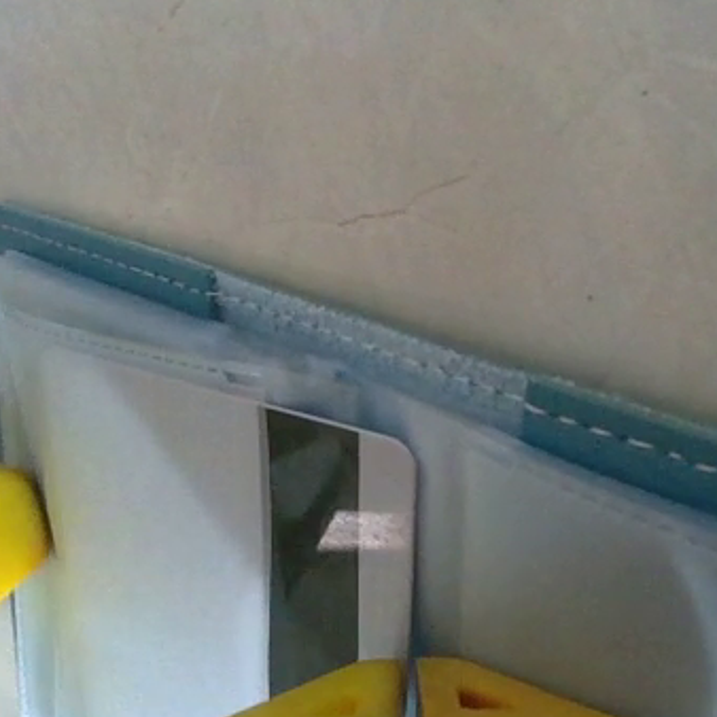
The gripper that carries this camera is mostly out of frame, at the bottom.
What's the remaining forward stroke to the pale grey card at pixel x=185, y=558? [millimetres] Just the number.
23
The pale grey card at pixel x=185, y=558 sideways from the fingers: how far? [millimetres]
left 30
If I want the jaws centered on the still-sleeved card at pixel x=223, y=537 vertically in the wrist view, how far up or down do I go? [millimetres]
up 9
